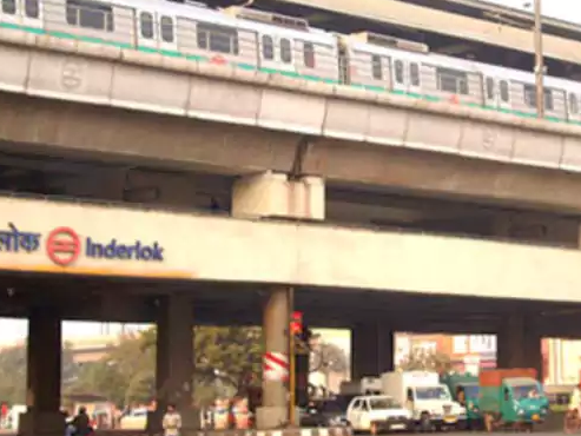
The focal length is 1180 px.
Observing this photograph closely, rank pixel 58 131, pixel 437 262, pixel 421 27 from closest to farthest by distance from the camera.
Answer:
pixel 58 131 < pixel 437 262 < pixel 421 27

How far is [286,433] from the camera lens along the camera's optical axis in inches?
1670

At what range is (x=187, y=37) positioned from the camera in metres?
40.9

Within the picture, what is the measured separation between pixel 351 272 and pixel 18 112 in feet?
49.0

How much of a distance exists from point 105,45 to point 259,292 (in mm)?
18056

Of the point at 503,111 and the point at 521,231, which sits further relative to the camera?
the point at 521,231

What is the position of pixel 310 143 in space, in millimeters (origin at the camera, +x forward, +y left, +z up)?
(44831, -758, 2834)

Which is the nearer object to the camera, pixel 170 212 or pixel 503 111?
pixel 170 212

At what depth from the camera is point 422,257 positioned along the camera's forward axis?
1906 inches

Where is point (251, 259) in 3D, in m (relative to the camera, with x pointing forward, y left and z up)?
(43.38, 1.42, -1.53)

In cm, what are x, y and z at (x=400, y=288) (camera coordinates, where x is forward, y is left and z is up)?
(4781, -442, -283)

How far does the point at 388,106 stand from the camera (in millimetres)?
44907

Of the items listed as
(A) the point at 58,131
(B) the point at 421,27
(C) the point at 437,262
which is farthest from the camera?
(B) the point at 421,27

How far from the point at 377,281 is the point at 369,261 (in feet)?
3.07

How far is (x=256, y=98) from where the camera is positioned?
41.7 meters

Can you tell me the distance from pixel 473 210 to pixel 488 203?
4.67 metres

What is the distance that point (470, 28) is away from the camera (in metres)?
63.8

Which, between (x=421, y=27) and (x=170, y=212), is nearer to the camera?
(x=170, y=212)

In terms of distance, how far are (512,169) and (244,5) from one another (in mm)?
15590

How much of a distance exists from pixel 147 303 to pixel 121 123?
70.0ft

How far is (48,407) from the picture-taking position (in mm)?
59821

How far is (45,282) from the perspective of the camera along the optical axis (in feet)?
152

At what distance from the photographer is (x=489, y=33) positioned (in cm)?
6439
